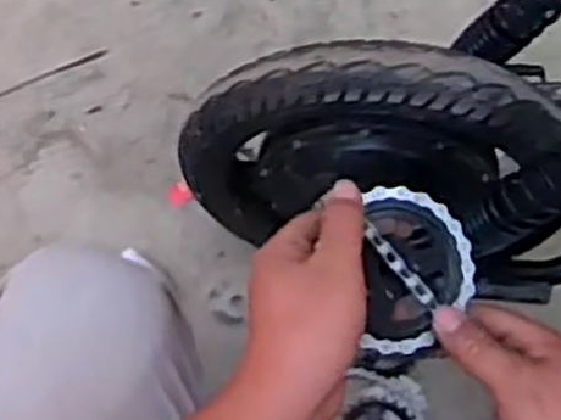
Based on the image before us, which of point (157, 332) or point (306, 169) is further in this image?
point (306, 169)

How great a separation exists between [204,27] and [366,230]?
736 mm

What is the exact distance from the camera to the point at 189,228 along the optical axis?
3.711ft

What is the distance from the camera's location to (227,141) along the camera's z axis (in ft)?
2.844

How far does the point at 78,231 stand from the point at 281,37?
36.1 centimetres

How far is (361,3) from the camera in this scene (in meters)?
1.291

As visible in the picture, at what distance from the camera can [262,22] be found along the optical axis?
4.031ft

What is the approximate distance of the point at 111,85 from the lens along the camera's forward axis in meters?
1.180

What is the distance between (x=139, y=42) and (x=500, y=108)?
0.541 meters

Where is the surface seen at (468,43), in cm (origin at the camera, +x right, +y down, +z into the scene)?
(17.5, -15.6, 89.1)

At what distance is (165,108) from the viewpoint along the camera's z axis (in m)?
1.184

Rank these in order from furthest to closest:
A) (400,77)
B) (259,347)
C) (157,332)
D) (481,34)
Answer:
1. (481,34)
2. (400,77)
3. (157,332)
4. (259,347)

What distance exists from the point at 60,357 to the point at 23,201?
603 mm

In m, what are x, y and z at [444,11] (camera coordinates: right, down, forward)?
(0.221, -0.268, 1.286)

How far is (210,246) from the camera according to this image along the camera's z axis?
1129 millimetres

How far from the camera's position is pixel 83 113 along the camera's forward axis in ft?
3.809

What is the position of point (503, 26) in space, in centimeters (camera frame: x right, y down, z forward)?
(19.9, -16.5, 85.8)

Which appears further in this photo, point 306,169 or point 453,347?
point 306,169

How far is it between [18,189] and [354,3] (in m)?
0.515

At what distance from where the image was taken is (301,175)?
35.25 inches

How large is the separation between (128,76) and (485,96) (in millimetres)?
541

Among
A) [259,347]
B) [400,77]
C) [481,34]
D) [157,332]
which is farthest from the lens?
[481,34]
